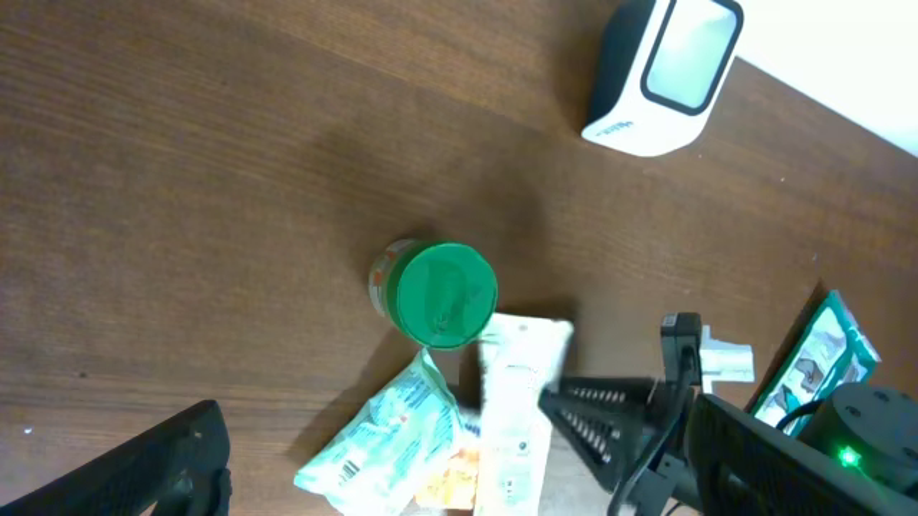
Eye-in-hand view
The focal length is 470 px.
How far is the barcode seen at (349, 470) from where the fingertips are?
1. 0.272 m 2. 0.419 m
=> 1. 0.272 m
